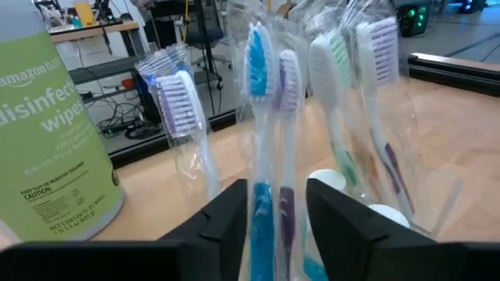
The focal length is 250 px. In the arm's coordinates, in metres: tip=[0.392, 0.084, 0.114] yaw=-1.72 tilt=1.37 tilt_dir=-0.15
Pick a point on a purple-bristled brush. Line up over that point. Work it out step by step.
Purple-bristled brush: pixel (289, 97)
Where the gripper would land: (275, 187)
Gap right in the image ≈ 0.006 m
Gap up in the image ≈ 0.013 m
Image right, in the arm's axes = (cos(yaw), sin(yaw)) = (cos(-1.72), sin(-1.72)) = (-0.149, -0.989)
Image up, in the arm's axes = (-sin(yaw), cos(yaw)) = (0.989, -0.149)
Move = gap right × image right + gap up × image up = 0.006 × (-0.149, -0.989) + 0.013 × (0.989, -0.149) = (0.012, -0.008) m
Target = tip + move = (0.392, 0.084) + (0.012, -0.008) = (0.404, 0.076) m
Length of the move = √(0.012² + (-0.008)²) = 0.014 m
Lined up already (within 0.02 m)? 0.014 < 0.02, so yes
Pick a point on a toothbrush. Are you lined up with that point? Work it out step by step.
Toothbrush: pixel (377, 33)
Where the gripper would land: (275, 187)
Gap right in the image ≈ 0.045 m
Gap up in the image ≈ 0.031 m
Image right, in the arm's axes = (cos(yaw), sin(yaw)) = (cos(-1.72), sin(-1.72)) = (-0.149, -0.989)
Image up, in the arm's axes = (-sin(yaw), cos(yaw)) = (0.989, -0.149)
Move = gap right × image right + gap up × image up = 0.045 × (-0.149, -0.989) + 0.031 × (0.989, -0.149) = (0.024, -0.049) m
Target = tip + move = (0.392, 0.084) + (0.024, -0.049) = (0.416, 0.035) m
Length of the move = √(0.024² + (-0.049)²) = 0.055 m
Lined up (within 0.02 m)? 0.055 ≥ 0.02, so no
